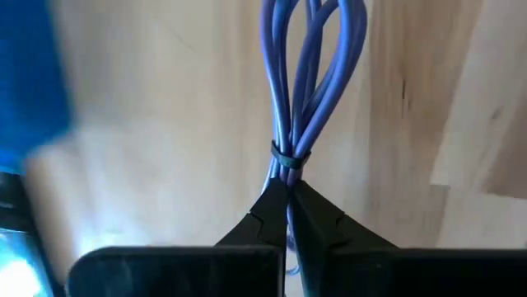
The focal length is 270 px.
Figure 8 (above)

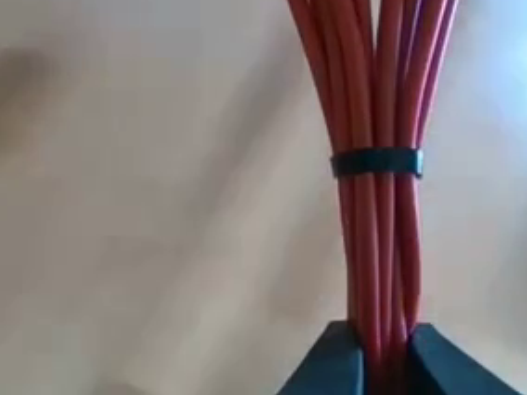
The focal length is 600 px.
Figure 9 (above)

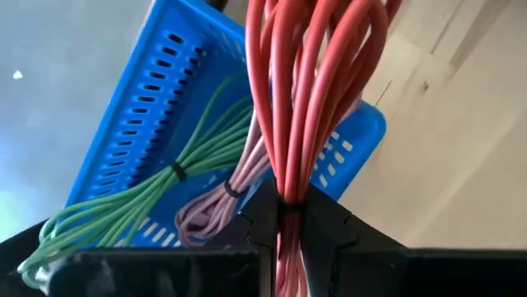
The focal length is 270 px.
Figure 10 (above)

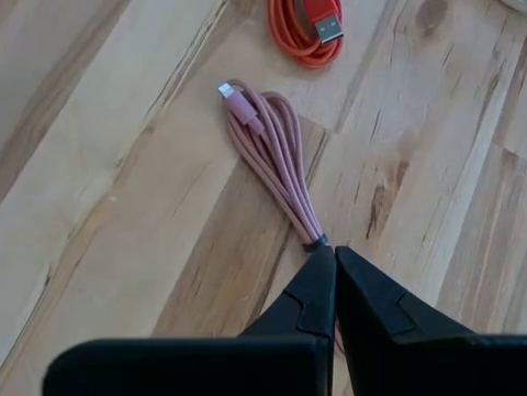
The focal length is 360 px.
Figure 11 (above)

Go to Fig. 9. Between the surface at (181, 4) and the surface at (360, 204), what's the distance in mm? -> Best guess: 128 millimeters.
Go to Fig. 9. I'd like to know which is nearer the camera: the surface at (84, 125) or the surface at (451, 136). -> Should be the surface at (84, 125).
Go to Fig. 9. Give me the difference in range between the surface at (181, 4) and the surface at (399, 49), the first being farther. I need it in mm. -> By about 105 millimeters.
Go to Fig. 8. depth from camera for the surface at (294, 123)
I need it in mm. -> Looks like 96 millimeters.
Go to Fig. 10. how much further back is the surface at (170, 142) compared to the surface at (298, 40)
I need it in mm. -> 96 millimeters, approximately.
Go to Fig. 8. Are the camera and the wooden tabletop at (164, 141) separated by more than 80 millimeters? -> Yes.
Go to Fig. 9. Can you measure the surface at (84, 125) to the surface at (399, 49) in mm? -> 115 millimeters
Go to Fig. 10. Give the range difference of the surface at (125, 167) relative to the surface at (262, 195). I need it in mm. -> It's 65 millimeters deeper.
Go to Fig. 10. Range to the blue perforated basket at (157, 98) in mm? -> That's 143 millimeters.
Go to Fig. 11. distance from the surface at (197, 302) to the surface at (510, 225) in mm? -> Estimated: 186 millimeters.
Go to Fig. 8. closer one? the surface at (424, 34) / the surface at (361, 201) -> The surface at (424, 34).
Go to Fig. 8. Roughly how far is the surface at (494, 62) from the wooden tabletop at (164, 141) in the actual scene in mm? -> roughly 193 millimeters
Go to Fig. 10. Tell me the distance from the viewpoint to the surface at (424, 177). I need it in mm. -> I'd estimate 164 millimeters.
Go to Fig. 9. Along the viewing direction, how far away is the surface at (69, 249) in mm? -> That's 186 millimeters.
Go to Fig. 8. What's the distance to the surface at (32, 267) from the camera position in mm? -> Looks like 302 millimeters.
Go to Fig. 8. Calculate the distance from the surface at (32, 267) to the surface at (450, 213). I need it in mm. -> It's about 412 millimeters.
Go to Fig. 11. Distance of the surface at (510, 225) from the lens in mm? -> Around 199 millimeters.
